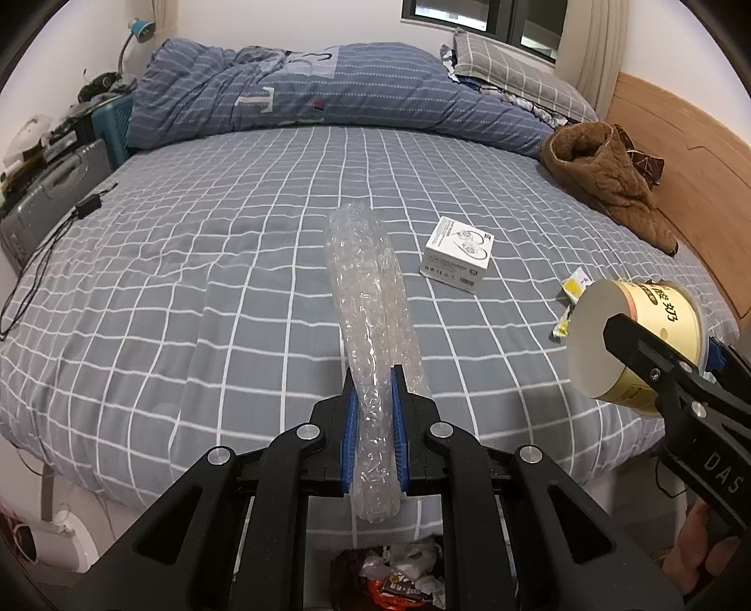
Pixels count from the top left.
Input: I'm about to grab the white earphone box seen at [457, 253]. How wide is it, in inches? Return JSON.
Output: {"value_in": 2.7}
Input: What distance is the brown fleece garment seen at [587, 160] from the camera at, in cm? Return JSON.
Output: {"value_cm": 53.9}
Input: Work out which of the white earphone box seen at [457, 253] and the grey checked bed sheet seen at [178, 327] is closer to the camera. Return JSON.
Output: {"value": "grey checked bed sheet"}
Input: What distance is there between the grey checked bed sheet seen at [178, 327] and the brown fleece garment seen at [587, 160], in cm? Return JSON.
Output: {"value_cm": 92.8}
